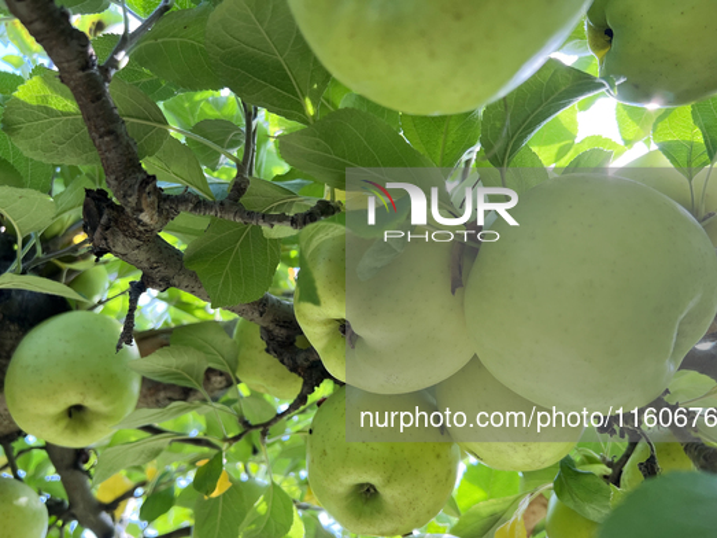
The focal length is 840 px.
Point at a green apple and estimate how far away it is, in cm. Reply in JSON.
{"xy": [591, 295], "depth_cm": 26.1}
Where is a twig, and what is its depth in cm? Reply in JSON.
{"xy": [244, 213], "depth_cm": 32.7}
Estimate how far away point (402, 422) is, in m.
0.405
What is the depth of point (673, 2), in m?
0.286
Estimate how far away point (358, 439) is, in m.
0.409
